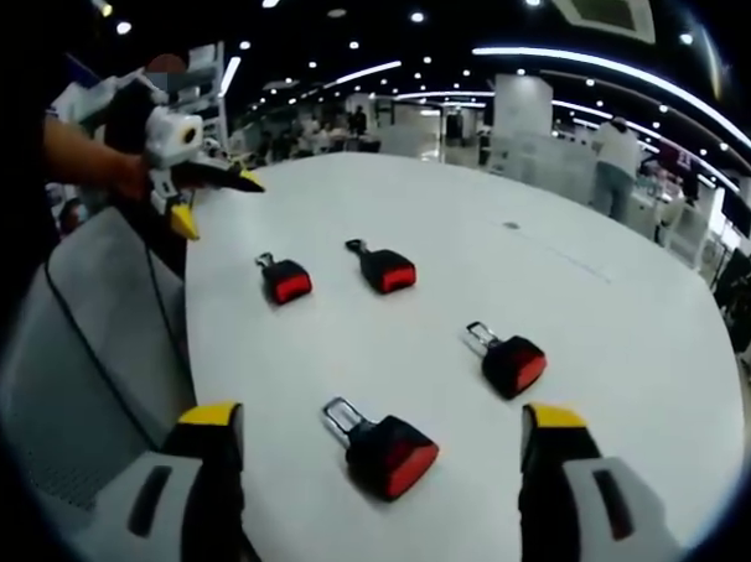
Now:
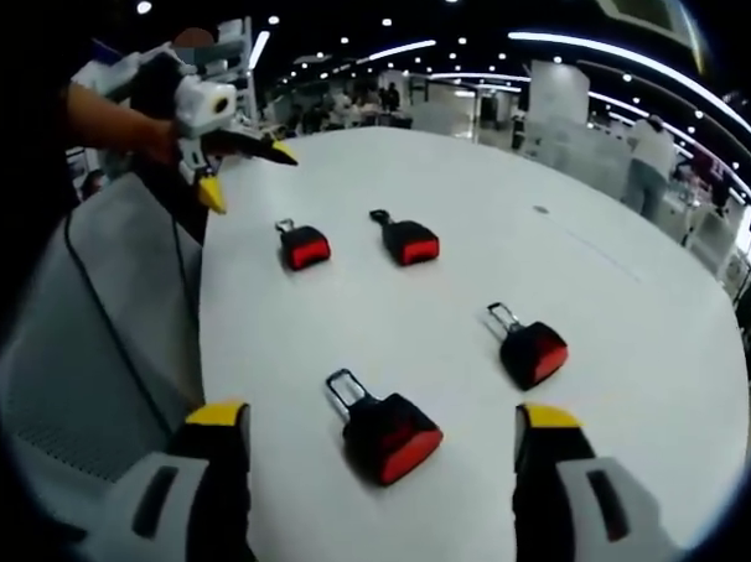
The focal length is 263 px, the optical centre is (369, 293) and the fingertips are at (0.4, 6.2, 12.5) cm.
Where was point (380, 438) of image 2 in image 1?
[383, 457]
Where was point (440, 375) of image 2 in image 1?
[428, 395]
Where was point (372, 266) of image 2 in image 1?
[352, 296]
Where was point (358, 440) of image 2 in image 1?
[361, 461]
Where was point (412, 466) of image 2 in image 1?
[413, 480]
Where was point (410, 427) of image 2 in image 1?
[408, 444]
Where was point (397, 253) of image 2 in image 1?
[376, 281]
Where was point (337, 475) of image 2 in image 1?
[344, 497]
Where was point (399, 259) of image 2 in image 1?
[379, 287]
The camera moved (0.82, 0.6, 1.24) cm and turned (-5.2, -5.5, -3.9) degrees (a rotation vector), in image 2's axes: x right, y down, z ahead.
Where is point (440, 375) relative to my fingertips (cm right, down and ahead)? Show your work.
Match in image 1: (428, 395)
Lens distortion: small
Corrected for the turn = (428, 395) rotated by (5.2, 5.5, 3.9) degrees = (447, 375)
Shift in x = 447 − 440 = 7 px, too small to triangulate
Depth ≈ 19.5 cm
Right of the camera ≈ 5.6 cm
Down from the camera ≈ 6.5 cm
Offset = (right, down, depth) − fingertips = (5.6, 6.5, 19.5) − (0.4, 6.2, 12.5) = (5.2, 0.3, 7.0) cm
Between the fingers? no
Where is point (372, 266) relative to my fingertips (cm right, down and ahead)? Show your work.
Match in image 1: (352, 296)
Lens distortion: small
Corrected for the turn = (352, 296) rotated by (5.2, 5.5, 3.9) degrees = (378, 272)
Shift in x = 378 − 372 = 6 px, too small to triangulate
Depth ≈ 30.6 cm
Right of the camera = (x − centre x) × depth ÷ focal length = (372 − 369) × 30.6 ÷ 263 = 0.3 cm
Down from the camera = (y − centre y) × depth ÷ focal length = (266 − 293) × 30.6 ÷ 263 = -3.1 cm
Offset = (right, down, depth) − fingertips = (0.3, -3.1, 30.6) − (0.4, 6.2, 12.5) = (-0.1, -9.3, 18.1) cm
Between the fingers? no
